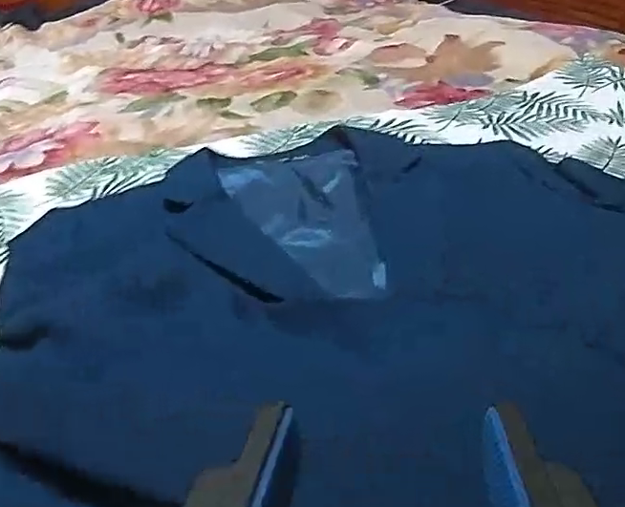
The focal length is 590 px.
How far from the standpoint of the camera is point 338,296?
35.0 cm

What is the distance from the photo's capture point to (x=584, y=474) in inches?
7.80

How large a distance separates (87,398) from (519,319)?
22.6 cm

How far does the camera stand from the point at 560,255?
35.2cm

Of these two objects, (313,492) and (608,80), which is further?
(608,80)

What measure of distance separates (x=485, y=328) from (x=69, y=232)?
12.10 inches

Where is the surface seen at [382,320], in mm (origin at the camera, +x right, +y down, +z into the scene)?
(39, 37, 324)

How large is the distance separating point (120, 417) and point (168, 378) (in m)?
0.035

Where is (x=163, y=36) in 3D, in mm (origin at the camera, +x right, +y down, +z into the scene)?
(-354, -497, 1267)

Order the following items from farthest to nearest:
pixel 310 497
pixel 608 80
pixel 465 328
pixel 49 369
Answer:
pixel 608 80, pixel 465 328, pixel 49 369, pixel 310 497

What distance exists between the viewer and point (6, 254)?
433 mm

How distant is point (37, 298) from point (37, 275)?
1.38 inches

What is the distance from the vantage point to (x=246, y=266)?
0.381m

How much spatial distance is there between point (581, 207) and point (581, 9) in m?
1.022

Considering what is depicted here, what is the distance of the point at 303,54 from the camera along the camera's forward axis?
3.253 ft

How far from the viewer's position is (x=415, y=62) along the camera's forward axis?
2.777ft

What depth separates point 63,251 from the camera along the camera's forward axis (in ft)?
1.300

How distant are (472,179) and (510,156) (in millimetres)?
54

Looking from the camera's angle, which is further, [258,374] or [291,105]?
[291,105]

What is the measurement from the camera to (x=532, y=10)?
1.348 m

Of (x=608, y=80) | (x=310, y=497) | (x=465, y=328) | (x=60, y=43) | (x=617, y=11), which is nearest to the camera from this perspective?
(x=310, y=497)

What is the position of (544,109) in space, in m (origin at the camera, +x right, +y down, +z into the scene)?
(0.270, -0.173, 0.642)

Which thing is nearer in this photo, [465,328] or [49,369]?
[49,369]
